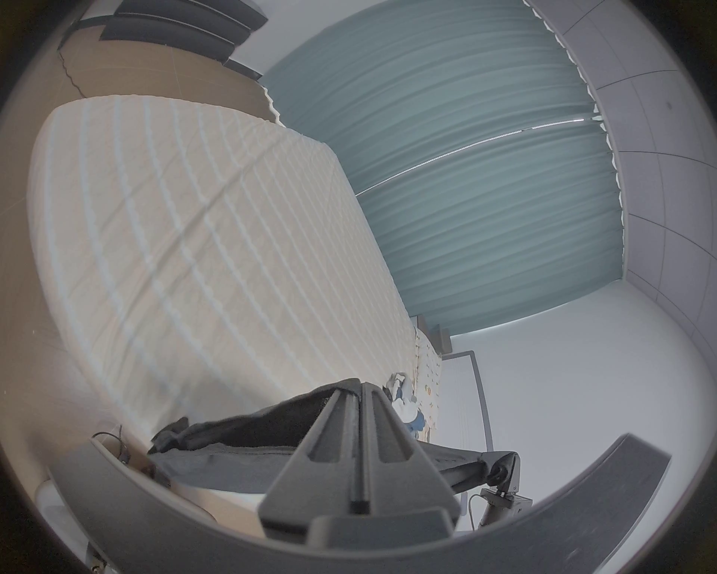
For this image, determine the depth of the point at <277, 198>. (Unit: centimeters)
The camera is 54.6 cm from the point at <277, 198>.
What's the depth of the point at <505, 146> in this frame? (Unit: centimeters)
The point at <505, 146> sits about 107.0 cm away.
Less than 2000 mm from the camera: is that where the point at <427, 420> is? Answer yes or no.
yes
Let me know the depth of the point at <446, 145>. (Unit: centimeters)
Somewhere near 121.6 cm.
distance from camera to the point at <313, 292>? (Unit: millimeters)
Approximately 587 mm.
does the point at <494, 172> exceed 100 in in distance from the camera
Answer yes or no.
no
